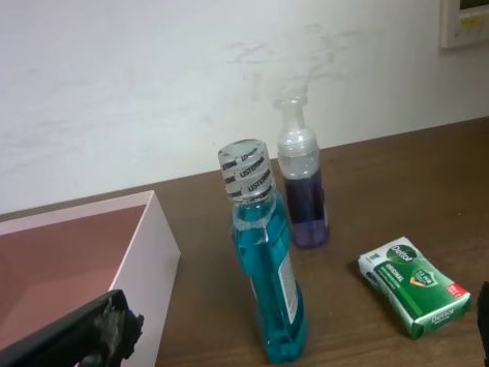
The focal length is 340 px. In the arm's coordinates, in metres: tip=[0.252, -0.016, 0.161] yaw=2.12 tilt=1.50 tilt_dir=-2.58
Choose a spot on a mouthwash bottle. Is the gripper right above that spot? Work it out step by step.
Mouthwash bottle: pixel (262, 232)
Going straight down, the gripper lands: below the image
Error right in the image ~ -0.025 m
Error up in the image ~ 0.106 m
Image right, in the arm's axes = (cos(yaw), sin(yaw)) = (cos(2.12), sin(2.12)) = (-0.522, 0.853)
Image up, in the arm's axes = (-sin(yaw), cos(yaw)) = (-0.853, -0.522)
Move = error right * image right + error up * image up = -0.025 * (-0.522, 0.853) + 0.106 * (-0.853, -0.522) = (-0.077, -0.077) m
Target = tip + move = (0.252, -0.016) + (-0.077, -0.077) = (0.175, -0.093) m
Distance to move = sqrt((-0.077)**2 + (-0.077)**2) = 0.109 m
Lined up (within 0.02 m)? 0.109 >= 0.02, so no
